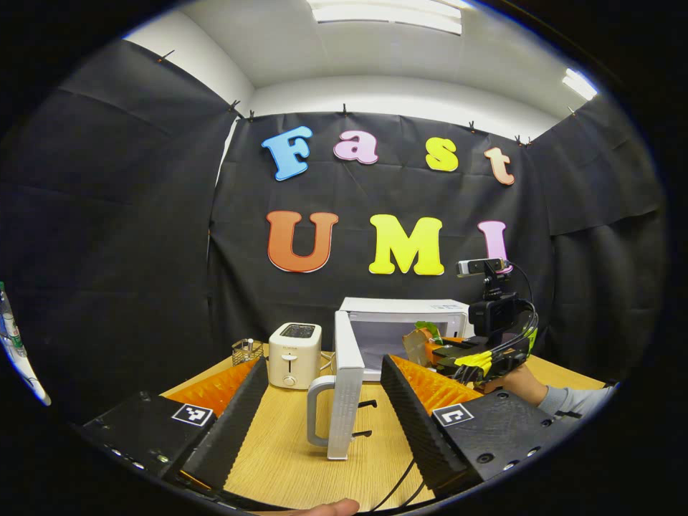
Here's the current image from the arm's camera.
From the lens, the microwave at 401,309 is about 57.7 cm away.
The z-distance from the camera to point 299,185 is 104.4 cm.
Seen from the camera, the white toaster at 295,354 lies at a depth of 49.9 cm.
